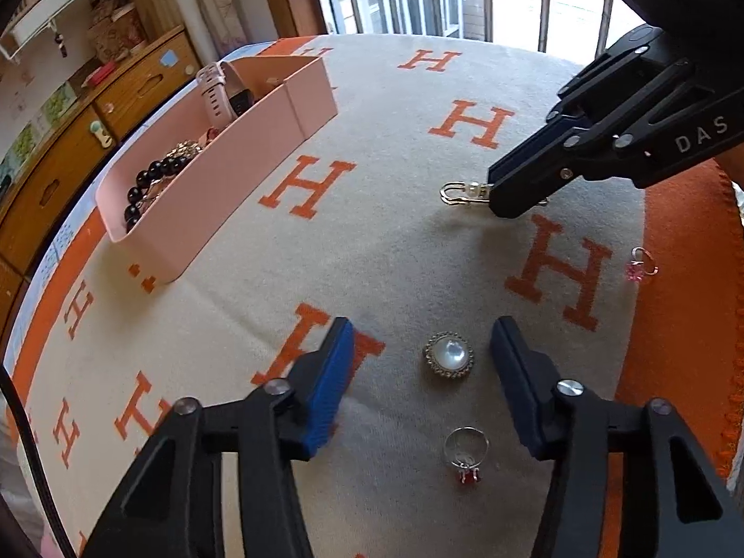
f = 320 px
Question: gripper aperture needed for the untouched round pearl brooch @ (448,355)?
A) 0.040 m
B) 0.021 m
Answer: B)

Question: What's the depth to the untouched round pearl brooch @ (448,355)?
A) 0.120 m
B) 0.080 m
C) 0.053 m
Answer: A)

